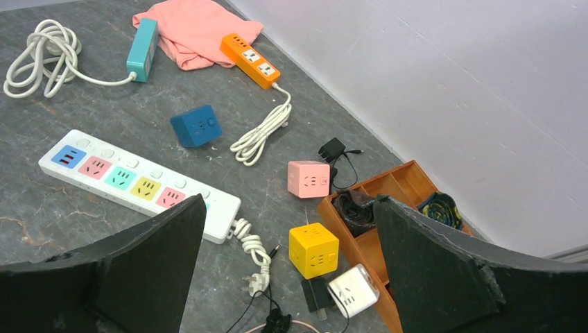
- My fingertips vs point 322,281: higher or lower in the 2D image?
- Higher.
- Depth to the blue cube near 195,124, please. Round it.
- Around 51 cm.
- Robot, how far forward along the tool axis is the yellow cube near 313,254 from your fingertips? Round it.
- Around 10 cm.
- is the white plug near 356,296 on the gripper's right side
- Yes.
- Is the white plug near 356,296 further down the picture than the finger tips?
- Yes.
